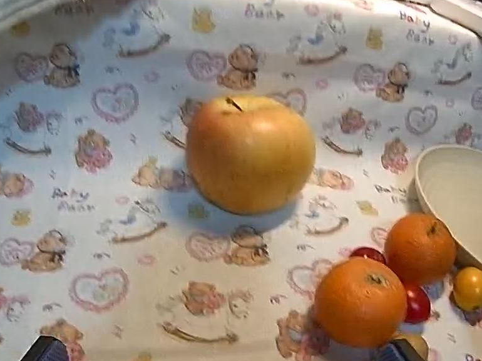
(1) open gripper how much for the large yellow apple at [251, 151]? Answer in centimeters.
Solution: 8.5
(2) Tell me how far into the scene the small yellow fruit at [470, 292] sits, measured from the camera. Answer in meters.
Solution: 0.206
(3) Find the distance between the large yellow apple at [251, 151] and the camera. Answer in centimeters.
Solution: 22.4
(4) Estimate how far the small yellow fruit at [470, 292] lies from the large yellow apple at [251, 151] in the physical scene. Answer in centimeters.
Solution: 16.7
